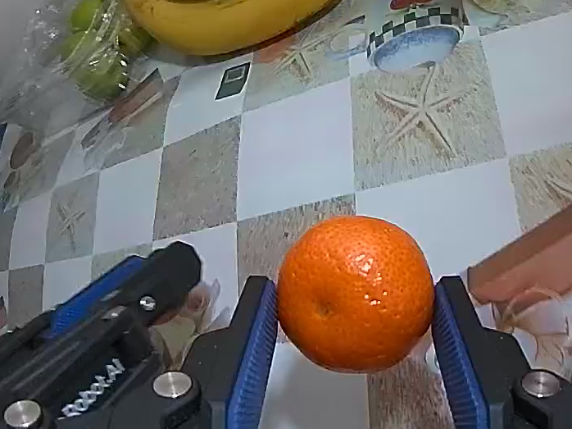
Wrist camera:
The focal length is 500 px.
Q: Verify: width of the large orange at (353,280) > 20 millimetres?
a: Yes
b: No
A: a
